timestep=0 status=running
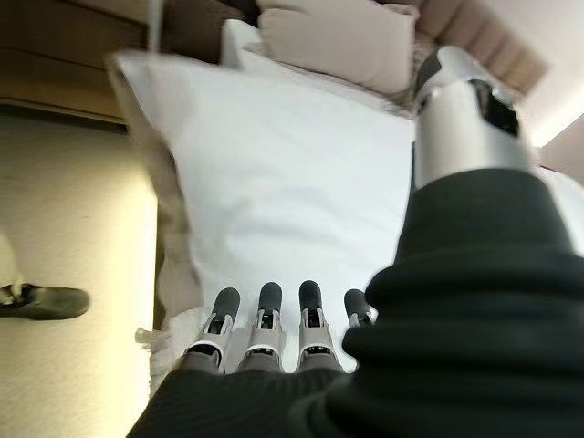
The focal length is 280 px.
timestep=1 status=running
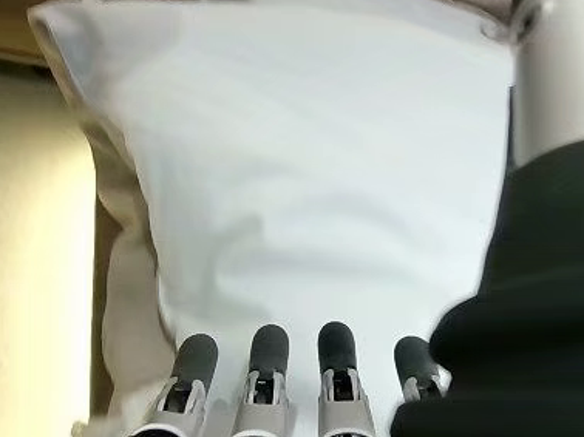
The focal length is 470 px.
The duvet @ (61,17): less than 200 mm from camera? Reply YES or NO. NO
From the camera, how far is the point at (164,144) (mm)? about 390 mm
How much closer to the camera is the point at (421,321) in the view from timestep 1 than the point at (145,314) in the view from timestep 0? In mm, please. 259 mm
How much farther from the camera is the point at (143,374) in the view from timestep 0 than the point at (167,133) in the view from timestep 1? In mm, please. 124 mm
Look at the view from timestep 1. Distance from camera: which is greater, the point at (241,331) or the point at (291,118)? the point at (291,118)
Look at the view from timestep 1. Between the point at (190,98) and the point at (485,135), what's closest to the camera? the point at (190,98)
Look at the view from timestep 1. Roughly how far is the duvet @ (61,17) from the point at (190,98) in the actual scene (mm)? about 166 mm
